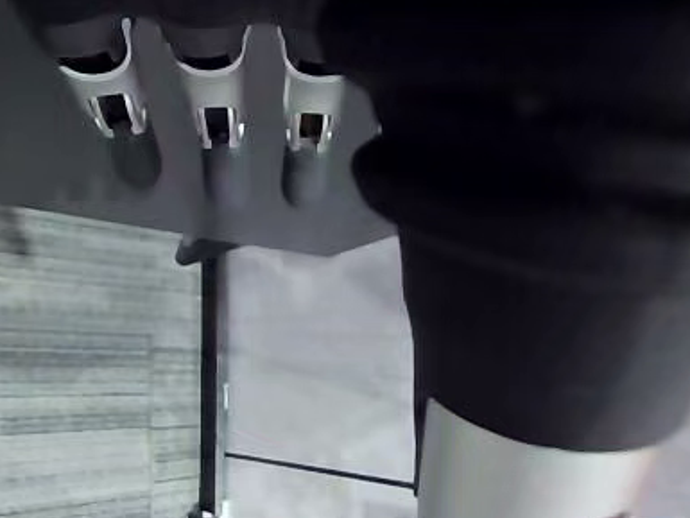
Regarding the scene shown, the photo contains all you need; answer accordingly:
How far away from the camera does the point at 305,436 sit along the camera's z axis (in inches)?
23.95

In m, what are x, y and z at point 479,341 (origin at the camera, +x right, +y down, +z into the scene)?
(0.015, 0.009, 0.061)

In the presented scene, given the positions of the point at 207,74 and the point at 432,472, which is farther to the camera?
the point at 207,74

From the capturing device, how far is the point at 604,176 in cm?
4.7

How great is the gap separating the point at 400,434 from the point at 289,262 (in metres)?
0.265

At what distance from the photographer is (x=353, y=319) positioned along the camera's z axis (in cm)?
56.7

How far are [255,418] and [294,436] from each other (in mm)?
89

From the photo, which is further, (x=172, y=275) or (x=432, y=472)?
(x=172, y=275)

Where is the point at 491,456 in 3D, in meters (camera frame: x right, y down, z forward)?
(0.018, 0.024, 0.066)

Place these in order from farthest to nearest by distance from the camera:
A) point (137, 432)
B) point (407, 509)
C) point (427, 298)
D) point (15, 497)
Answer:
1. point (137, 432)
2. point (15, 497)
3. point (407, 509)
4. point (427, 298)

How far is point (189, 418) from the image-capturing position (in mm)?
693

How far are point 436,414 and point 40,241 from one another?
65.7 cm

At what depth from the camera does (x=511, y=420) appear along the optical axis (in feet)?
0.206

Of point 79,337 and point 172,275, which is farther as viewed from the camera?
point 172,275

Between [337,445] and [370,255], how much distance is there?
203 millimetres

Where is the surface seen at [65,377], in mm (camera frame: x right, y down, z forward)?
(-323, 137, 608)

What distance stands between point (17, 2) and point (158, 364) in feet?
2.167

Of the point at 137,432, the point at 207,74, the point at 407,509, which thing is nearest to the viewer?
the point at 207,74

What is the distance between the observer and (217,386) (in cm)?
73.1

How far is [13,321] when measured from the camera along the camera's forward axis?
58.3 cm

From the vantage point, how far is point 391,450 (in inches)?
19.83

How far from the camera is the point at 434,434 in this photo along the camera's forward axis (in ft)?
0.241
